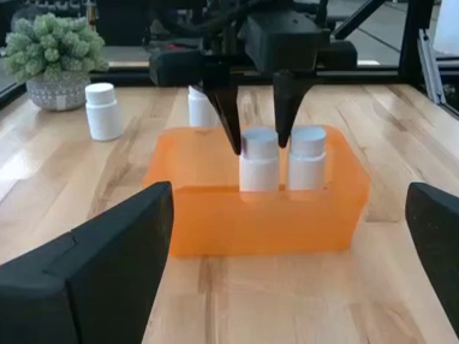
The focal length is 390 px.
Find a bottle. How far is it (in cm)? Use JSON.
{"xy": [105, 117], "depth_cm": 54.4}
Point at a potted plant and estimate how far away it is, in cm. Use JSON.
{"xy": [52, 57], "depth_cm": 59.0}
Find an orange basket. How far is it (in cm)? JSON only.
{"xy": [231, 223], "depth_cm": 32.9}
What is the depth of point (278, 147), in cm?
38.3
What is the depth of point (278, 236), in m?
0.338
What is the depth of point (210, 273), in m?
0.332
